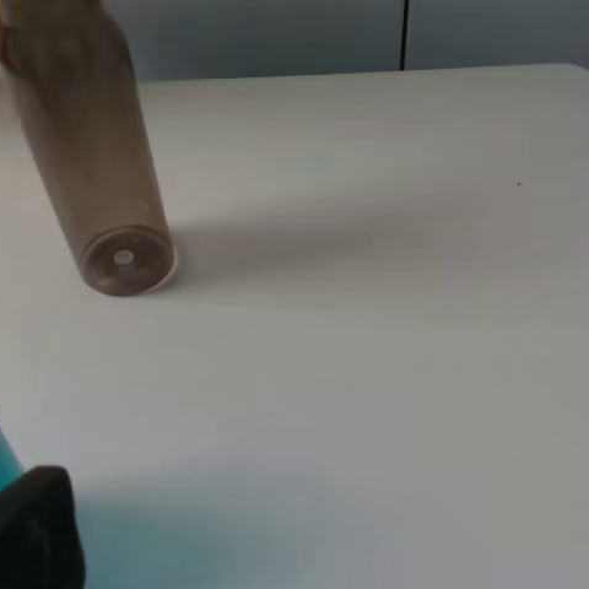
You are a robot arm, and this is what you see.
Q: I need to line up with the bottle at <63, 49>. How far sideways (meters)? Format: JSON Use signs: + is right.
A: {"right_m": -0.120}
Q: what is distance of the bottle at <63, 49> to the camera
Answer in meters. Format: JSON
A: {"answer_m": 0.346}
